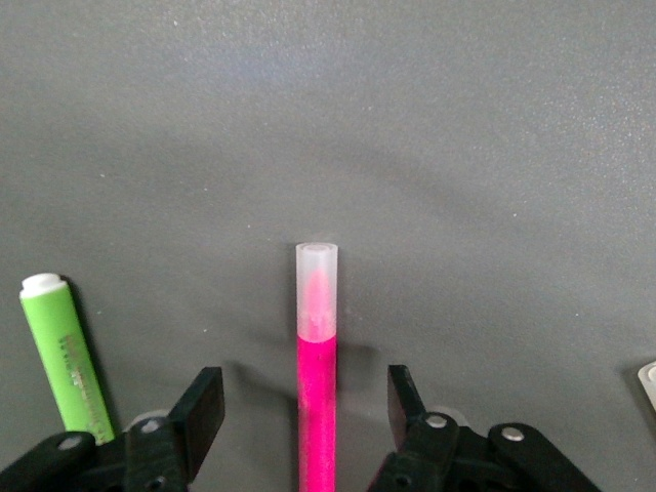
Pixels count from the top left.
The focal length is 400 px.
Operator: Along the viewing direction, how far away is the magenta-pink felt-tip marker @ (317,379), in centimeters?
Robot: 15.2
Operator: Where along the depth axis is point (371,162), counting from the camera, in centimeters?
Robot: 14.1
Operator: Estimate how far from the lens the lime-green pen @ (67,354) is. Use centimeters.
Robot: 15.5
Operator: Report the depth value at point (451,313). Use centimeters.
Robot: 15.3
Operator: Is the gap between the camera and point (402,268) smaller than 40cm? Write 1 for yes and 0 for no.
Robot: 1
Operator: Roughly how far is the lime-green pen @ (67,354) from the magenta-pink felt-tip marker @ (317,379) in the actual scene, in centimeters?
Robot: 9.9
